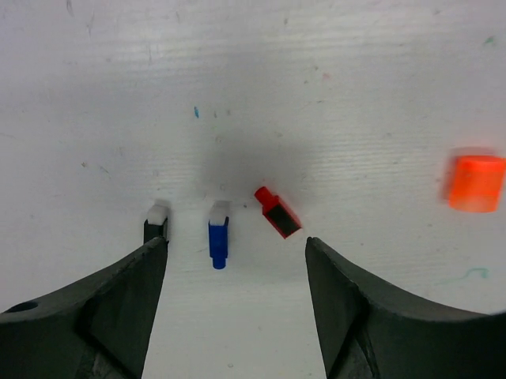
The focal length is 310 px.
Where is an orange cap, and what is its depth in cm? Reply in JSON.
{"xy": [475, 189], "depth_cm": 17.4}
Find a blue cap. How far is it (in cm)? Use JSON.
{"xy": [218, 232], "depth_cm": 18.9}
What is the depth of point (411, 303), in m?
0.08
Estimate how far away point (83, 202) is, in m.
0.20
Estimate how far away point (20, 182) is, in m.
0.19
